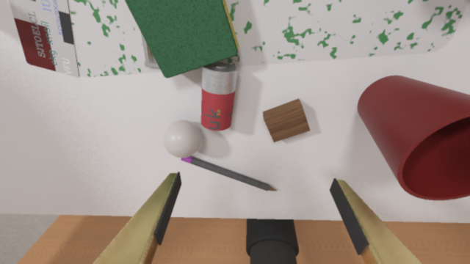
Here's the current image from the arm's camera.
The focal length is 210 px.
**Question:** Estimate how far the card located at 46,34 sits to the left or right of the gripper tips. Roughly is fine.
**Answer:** Left: 201 millimeters

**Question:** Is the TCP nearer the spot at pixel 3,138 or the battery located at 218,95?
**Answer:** The battery located at 218,95

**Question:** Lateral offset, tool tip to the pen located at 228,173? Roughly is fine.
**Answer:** Left: 26 millimeters

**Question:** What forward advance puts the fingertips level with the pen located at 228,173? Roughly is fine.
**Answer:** ~117 millimeters

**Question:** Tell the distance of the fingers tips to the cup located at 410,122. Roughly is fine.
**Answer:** ~116 millimeters

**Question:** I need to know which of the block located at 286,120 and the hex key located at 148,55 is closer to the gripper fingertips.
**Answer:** The block

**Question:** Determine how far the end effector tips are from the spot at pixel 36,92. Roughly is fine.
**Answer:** ~280 millimeters

